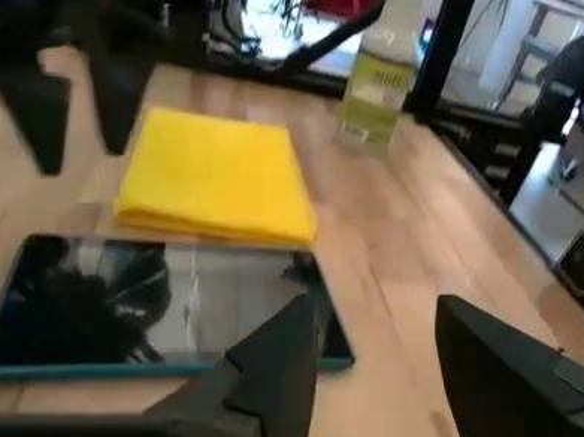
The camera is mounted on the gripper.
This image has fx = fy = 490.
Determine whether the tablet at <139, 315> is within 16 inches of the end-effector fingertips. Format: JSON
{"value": true}
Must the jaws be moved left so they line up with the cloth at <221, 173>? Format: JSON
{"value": true}
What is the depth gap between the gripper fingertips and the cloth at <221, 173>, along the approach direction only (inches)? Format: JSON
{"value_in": 12.8}
